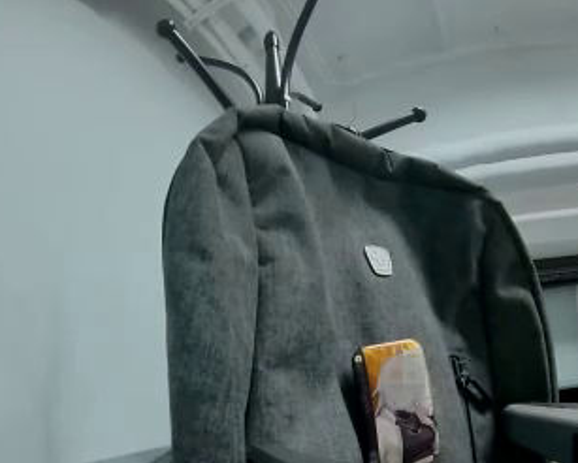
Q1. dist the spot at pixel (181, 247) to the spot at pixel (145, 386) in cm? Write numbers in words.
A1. ninety-seven centimetres

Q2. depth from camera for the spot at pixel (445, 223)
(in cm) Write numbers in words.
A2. twenty-three centimetres

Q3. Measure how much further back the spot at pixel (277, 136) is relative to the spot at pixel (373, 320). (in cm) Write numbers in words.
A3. three centimetres

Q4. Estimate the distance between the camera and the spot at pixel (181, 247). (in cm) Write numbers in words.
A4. eleven centimetres

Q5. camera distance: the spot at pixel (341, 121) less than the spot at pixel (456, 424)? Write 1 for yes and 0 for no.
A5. 0

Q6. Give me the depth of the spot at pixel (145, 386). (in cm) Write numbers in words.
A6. seventy-nine centimetres

